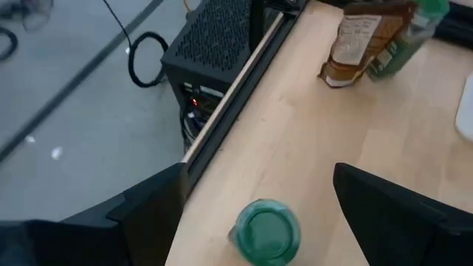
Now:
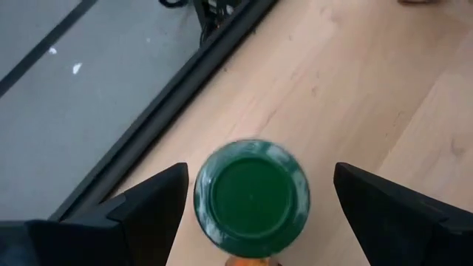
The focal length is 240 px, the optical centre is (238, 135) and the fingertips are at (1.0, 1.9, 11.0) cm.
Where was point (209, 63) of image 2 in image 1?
[211, 146]
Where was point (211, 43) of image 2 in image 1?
[210, 132]
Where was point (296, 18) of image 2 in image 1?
[265, 106]
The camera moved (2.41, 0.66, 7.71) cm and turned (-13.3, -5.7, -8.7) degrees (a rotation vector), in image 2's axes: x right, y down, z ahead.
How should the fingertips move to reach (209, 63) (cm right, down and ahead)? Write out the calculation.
Same point in image 1: (211, 146)
Lens distortion: small
With the camera's turn undone = (211, 146) rotated by (13.3, 5.7, 8.7) degrees = (238, 88)
Parallax in x = 238 - 209 = 29 px
Pixels from centre = 238 - 238 = 0 px
Depth = (focal length · move right - pixels from centre · move ahead) / parallax = (240 · 2.41 - 0 · 7.71) / 29 = (578.4 - 0) / 29 = 578.4 / 29 = 19.9 cm
Right of the camera = (x - centre x) · depth / focal length = (209 - 238) · 19.9 / 240 = -2.4 cm
Down from the camera = (y - centre y) · depth / focal length = (63 - 135) · 19.9 / 240 = -6.0 cm
From the fingertips = (right, down, depth) - fingertips = (-2.4, -6.0, 19.9) - (1.0, 1.9, 11.0) = (-3.4, -7.9, 8.9) cm
Between the fingers? no
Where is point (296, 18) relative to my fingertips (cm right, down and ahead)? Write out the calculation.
Same point in image 1: (265, 106)
Lens distortion: small
With the camera's turn undone = (265, 106) rotated by (13.3, 5.7, 8.7) degrees = (301, 53)
Parallax in y = 53 - 18 = 35 px
Pixels from centre = 53 - 135 = -82 px
Depth = (focal length · move down - pixels from centre · move ahead) / parallax = (240 · 0.66 - (-82) · 7.71) / 35 = (158.4 - (-632.22)) / 35 = 790.62 / 35 = 22.6 cm
Right of the camera = (x - centre x) · depth / focal length = (296 - 238) · 22.6 / 240 = 5.5 cm
Down from the camera = (y - centre y) · depth / focal length = (18 - 135) · 22.6 / 240 = -11.0 cm
From the fingertips = (right, down, depth) - fingertips = (5.5, -11.0, 22.6) - (1.0, 1.9, 11.0) = (4.5, -12.9, 11.6) cm
Between the fingers? no
